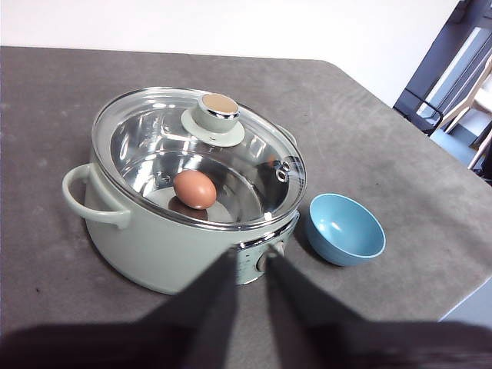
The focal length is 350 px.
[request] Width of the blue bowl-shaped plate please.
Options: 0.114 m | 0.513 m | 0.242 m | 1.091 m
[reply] 0.114 m
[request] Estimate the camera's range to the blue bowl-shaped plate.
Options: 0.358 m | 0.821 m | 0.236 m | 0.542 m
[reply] 0.542 m
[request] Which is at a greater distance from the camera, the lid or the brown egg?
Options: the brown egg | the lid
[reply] the lid
